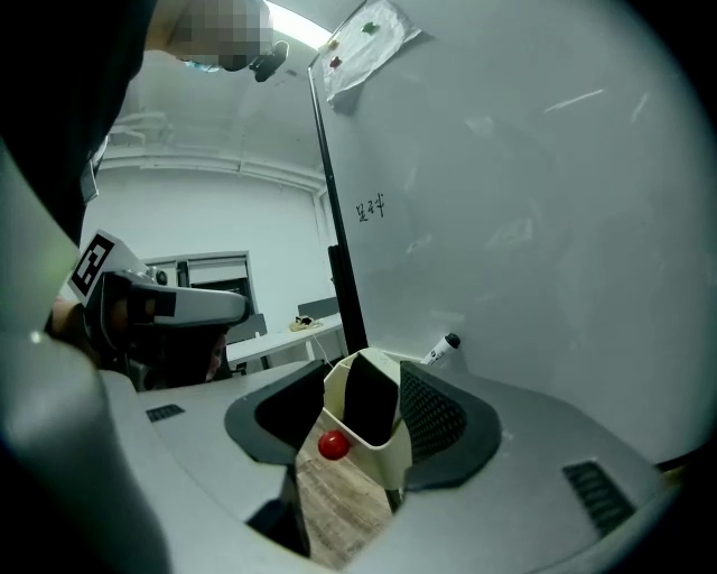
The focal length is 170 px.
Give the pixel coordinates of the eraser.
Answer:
(373, 398)

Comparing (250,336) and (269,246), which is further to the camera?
(269,246)

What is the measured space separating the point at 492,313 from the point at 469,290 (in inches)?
1.05

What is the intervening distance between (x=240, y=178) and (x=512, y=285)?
2.757m

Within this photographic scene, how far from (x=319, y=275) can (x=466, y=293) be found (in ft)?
7.697

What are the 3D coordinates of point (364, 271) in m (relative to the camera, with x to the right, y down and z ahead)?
(0.008, -0.017, 0.229)

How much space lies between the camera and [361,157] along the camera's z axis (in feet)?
0.649

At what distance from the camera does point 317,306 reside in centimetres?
218.2

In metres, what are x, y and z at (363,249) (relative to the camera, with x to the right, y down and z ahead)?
(0.006, -0.047, 0.223)

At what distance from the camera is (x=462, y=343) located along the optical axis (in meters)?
0.140

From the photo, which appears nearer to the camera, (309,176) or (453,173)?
(453,173)

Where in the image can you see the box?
[382,456]

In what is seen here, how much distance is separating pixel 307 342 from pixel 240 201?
75.85 inches

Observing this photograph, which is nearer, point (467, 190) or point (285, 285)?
point (467, 190)

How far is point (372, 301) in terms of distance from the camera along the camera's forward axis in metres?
0.226

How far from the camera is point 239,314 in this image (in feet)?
0.407

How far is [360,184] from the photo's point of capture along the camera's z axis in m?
0.208

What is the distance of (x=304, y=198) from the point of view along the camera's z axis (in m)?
2.381

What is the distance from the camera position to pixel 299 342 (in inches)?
56.53
